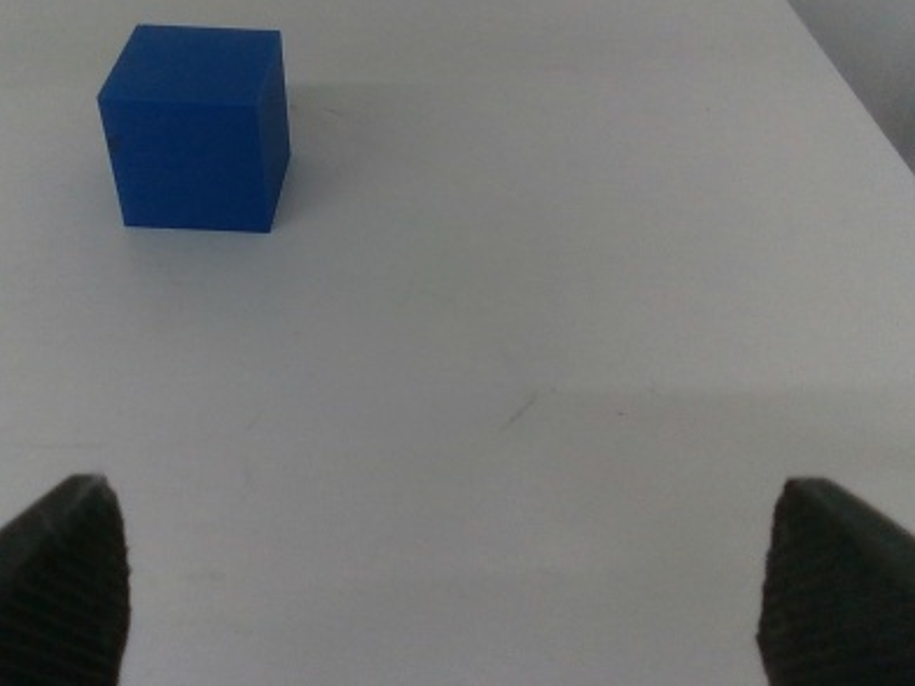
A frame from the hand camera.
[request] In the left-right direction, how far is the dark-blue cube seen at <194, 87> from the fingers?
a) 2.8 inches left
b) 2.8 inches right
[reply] a
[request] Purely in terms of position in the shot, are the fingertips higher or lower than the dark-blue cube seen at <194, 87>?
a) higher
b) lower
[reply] b
